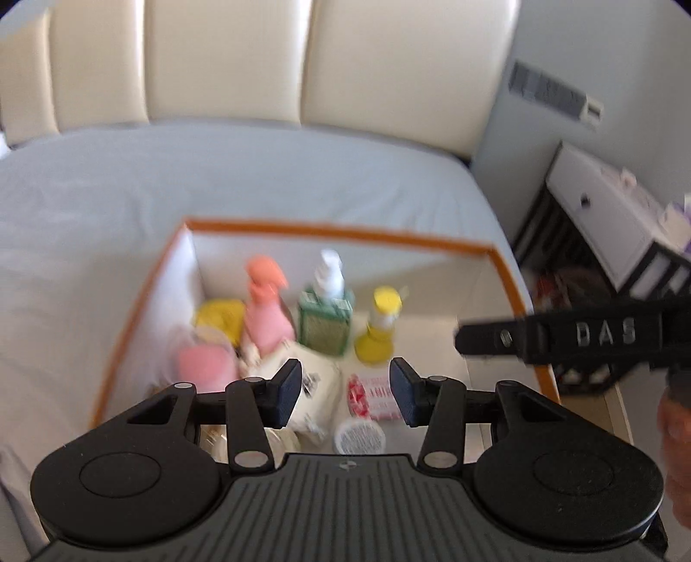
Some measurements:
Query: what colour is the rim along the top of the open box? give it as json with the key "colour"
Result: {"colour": "orange"}
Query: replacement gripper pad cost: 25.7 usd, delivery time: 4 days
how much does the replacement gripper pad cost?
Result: the replacement gripper pad costs 25.7 usd.
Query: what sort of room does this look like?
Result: a bedroom
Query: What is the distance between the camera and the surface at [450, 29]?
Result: Approximately 53.8 centimeters.
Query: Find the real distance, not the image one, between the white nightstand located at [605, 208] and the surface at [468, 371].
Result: Approximately 59.0 centimeters.
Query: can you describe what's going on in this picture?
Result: an open container holding a jumble of small items, including a few bottles, sits in front of a bed with a padded cream headboard. a black gripper fills the bottom of the view, and part of someone's hand shows at the right edge.
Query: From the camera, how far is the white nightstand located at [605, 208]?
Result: Approximately 55.7 centimeters.
